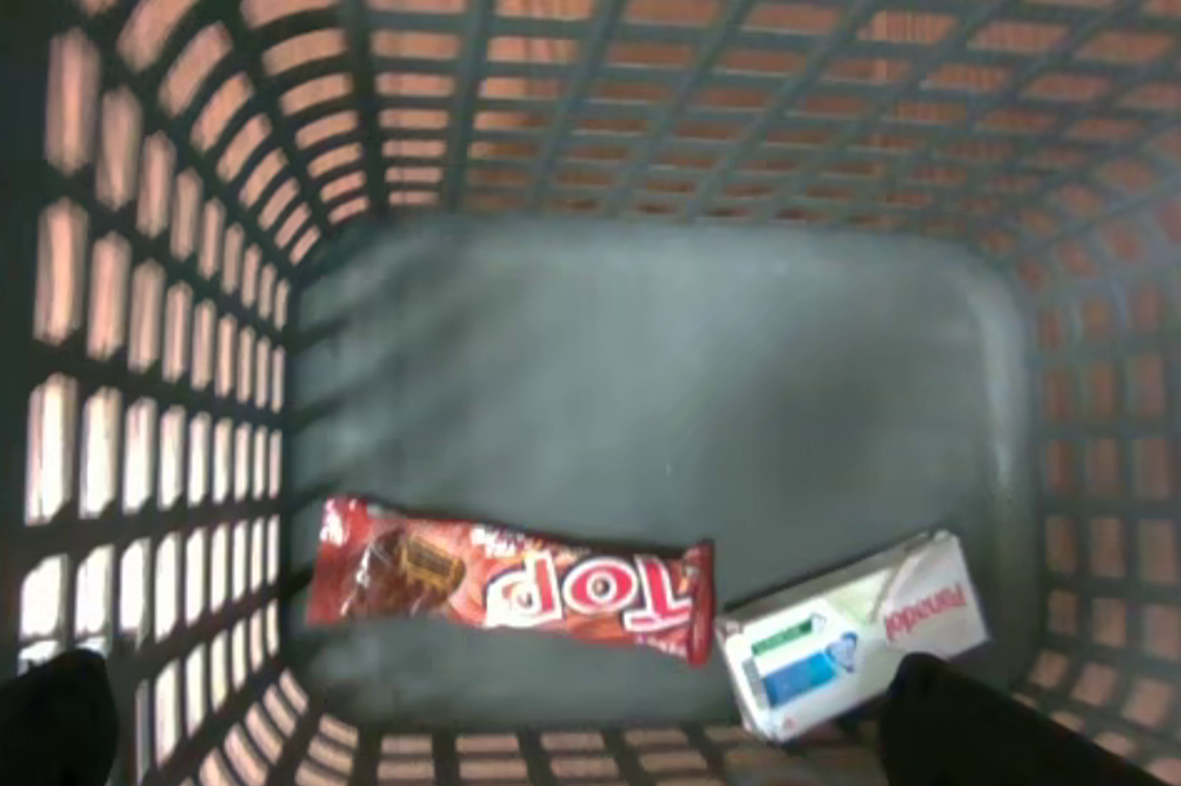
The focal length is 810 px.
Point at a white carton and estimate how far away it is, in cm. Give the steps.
Position in the image: (817, 645)
Endpoints: (828, 575), (875, 693)
Size in the image = √((875 - 828)² + (693 - 575)²) = 127 px
True size ≈ 5.3 cm
Distance = focal length · true size / size in the image = 810 · 5.3 / 127 = 33.8 cm
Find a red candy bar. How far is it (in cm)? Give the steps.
Position in the image: (483, 575)
Endpoints: (319, 558), (711, 602)
Size in the image = √((711 - 319)² + (602 - 558)²) = 394 px
True size ≈ 17.3 cm
Distance = focal length · true size / size in the image = 810 · 17.3 / 394 = 35.6 cm
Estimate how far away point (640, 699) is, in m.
0.362
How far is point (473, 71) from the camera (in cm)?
25.8
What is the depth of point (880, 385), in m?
0.395
